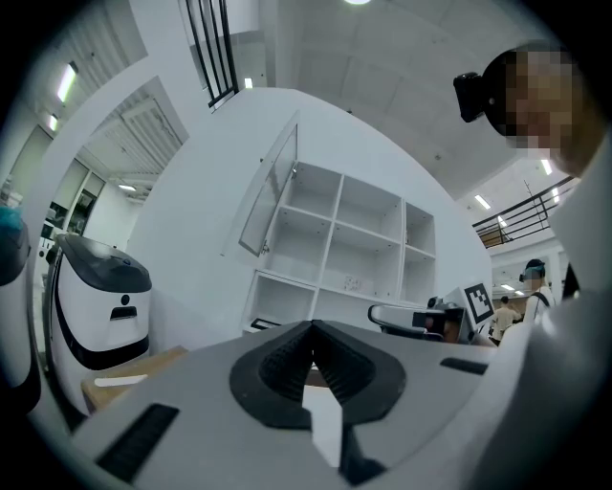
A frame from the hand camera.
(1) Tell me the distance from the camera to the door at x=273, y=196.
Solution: 0.541 m
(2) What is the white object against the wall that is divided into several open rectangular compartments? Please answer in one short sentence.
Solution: It is a shelving unit.
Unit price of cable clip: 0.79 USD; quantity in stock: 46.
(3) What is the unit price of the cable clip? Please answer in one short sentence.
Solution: The unit price of the cable clip is 0.79 USD.
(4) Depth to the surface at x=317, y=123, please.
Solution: 1.241 m
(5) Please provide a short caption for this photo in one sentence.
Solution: A wide-angle view past a black gripper shows a white room with an open cabinet and people wearing headgear.
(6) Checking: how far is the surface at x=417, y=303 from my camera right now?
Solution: 0.682 m
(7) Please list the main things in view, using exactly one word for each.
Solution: Gripper, shelves, wall, people, railing, lights
